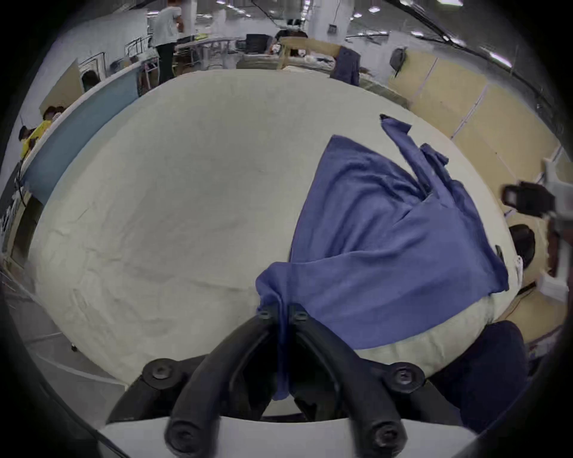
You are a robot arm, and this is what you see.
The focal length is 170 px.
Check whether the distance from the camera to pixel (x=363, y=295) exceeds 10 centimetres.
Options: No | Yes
Yes
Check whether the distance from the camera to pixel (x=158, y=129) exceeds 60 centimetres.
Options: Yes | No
No
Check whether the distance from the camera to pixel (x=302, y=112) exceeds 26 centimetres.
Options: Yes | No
Yes
